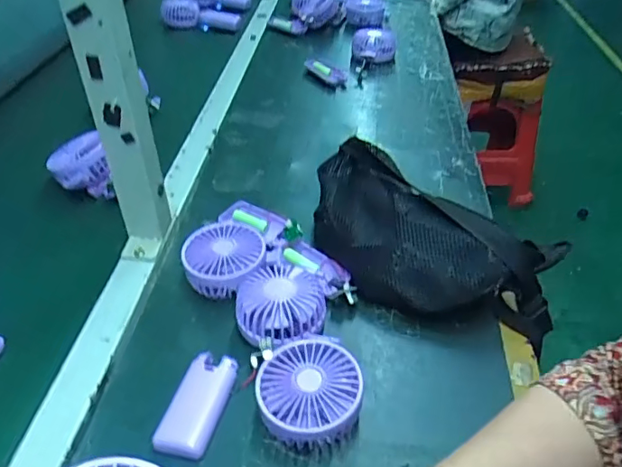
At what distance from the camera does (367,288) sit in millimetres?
545

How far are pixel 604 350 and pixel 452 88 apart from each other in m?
0.691

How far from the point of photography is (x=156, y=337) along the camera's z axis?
21.04 inches

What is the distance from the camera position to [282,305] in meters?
0.495

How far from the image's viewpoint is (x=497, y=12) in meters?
1.557

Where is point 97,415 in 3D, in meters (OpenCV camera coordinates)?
(-0.185, 0.157, 0.460)

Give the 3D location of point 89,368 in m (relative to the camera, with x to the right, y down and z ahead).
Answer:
(-0.203, 0.124, 0.488)

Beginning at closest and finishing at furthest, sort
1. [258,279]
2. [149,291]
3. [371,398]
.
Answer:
[371,398]
[258,279]
[149,291]

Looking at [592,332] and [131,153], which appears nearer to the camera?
[131,153]

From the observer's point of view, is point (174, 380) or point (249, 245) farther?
point (249, 245)

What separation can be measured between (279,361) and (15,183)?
0.847m

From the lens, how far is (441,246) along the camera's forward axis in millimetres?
513

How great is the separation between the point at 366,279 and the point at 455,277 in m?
0.092

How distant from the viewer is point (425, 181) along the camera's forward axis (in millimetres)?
727

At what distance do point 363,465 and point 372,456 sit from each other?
0.011 metres

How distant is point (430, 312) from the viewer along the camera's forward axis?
1.699 feet

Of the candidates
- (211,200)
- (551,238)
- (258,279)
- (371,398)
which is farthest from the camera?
(551,238)

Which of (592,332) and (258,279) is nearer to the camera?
(258,279)

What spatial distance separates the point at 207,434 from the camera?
43.8cm

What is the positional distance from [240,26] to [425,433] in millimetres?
1057

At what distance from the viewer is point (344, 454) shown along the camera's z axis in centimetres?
42.5

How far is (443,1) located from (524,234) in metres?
0.922

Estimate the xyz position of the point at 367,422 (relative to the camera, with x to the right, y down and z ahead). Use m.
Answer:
(0.049, 0.162, 0.446)
